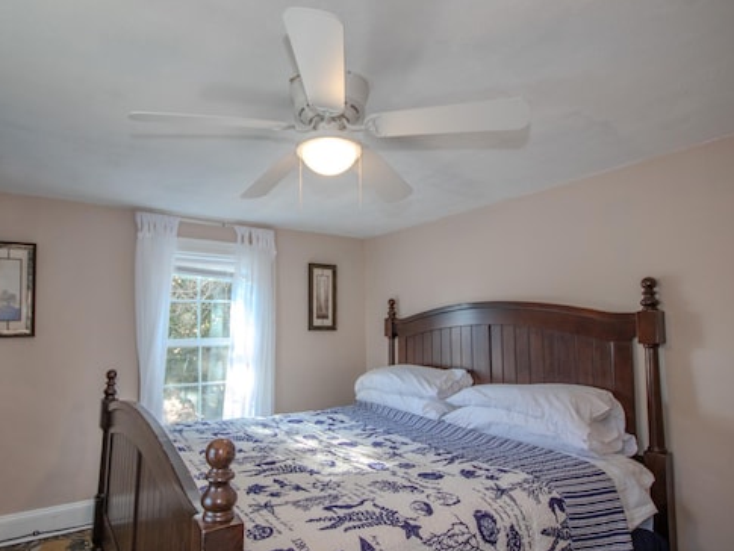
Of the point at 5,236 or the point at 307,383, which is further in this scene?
the point at 307,383

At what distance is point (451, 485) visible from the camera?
1.80 m

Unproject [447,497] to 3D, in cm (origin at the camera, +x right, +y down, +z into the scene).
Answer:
(29, 81, 168)

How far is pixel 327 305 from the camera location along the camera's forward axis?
4283 millimetres

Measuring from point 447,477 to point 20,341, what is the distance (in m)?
2.81

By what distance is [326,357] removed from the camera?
4.24m

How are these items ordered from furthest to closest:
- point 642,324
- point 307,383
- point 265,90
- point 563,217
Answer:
point 307,383
point 563,217
point 642,324
point 265,90

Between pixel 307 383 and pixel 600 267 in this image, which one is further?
pixel 307 383

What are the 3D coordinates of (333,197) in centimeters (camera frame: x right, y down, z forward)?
(-24, -53, 311)

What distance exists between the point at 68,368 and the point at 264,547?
8.09 feet

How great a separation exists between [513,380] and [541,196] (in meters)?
1.21

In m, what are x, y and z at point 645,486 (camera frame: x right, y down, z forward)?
(1.28, 0.98, 2.22)

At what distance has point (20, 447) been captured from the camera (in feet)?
9.09

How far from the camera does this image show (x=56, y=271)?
298 cm

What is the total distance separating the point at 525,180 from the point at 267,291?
2.17 meters

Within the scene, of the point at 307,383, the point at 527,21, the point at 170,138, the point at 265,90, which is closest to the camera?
the point at 527,21

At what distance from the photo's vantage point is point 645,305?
2.48 metres

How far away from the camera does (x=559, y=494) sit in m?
1.87

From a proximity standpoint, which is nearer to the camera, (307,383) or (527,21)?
(527,21)

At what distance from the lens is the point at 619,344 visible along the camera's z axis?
2.58m

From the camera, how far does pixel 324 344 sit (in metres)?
4.25

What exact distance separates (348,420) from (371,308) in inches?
60.5

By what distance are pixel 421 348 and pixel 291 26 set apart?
304 centimetres
